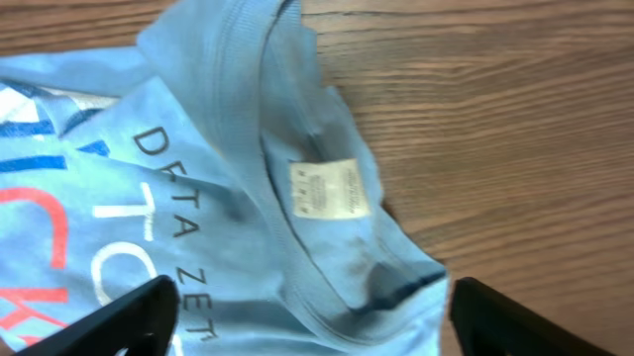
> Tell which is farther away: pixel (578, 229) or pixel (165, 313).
Pixel (578, 229).
